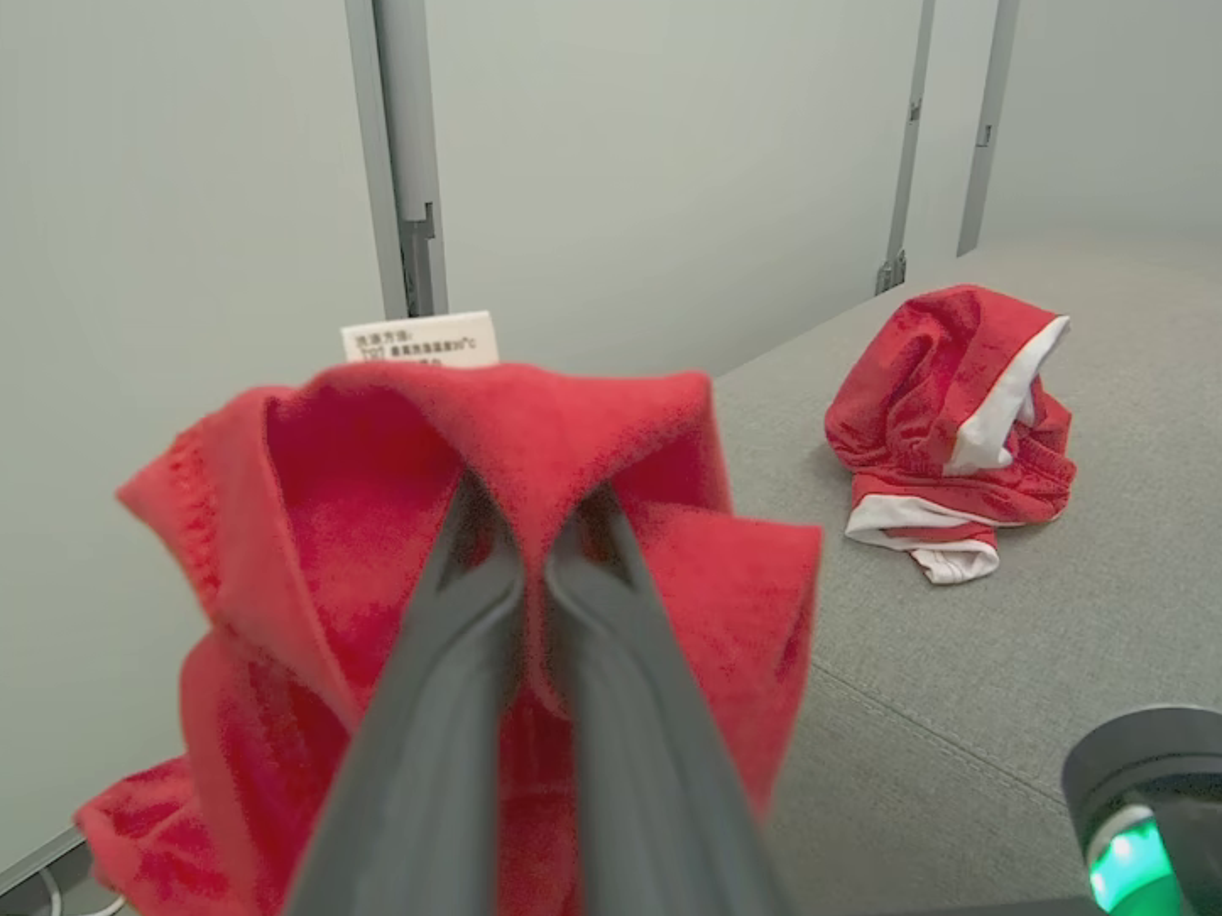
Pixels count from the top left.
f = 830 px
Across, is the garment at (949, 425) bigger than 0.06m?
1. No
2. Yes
2
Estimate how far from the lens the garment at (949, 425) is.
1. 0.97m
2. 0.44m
2
